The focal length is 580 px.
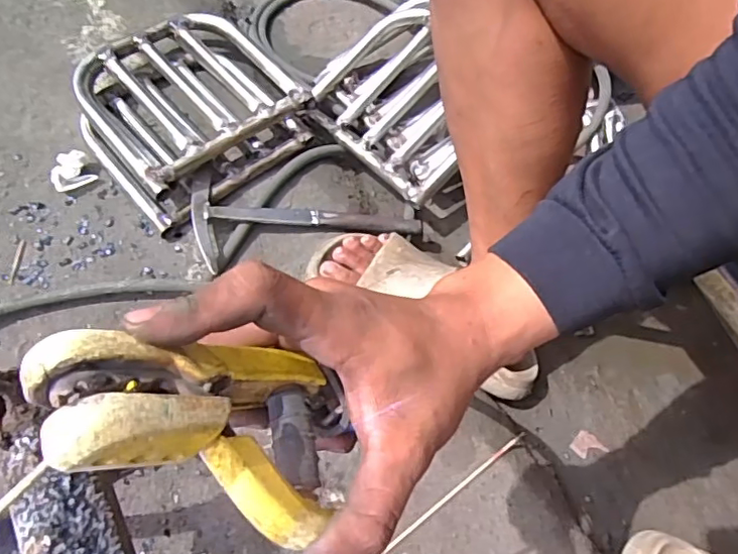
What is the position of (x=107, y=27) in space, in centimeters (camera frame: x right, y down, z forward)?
(-39.9, -37.9, 85.3)

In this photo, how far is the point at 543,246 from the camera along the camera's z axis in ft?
0.952

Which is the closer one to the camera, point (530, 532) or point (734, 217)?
point (734, 217)

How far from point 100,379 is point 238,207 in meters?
0.545

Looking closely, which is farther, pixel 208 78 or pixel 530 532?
pixel 208 78

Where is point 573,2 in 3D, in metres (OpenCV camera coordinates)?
(0.126, -0.170, 0.358)

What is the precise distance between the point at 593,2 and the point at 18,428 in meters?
0.428

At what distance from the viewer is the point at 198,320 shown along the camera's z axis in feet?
0.641

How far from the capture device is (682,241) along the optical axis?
0.926 ft

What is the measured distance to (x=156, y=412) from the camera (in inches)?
6.82

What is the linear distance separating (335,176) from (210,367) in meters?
0.605

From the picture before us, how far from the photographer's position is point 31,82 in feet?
2.589

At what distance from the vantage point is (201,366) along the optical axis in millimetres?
208

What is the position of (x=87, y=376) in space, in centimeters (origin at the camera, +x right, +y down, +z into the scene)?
(-8.6, 3.0, 17.2)

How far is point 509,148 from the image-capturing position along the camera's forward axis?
46.2 cm

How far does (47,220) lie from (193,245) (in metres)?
0.182

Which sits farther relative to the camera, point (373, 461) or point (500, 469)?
point (500, 469)

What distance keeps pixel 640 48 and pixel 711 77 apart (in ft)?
0.253

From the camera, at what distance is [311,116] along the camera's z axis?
823 millimetres

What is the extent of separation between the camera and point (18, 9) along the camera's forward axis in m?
0.852

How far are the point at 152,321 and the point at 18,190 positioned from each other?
0.652m

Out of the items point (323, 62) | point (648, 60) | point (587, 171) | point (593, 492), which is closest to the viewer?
point (587, 171)

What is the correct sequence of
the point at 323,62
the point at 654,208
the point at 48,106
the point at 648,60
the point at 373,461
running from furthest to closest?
the point at 323,62 → the point at 48,106 → the point at 648,60 → the point at 654,208 → the point at 373,461
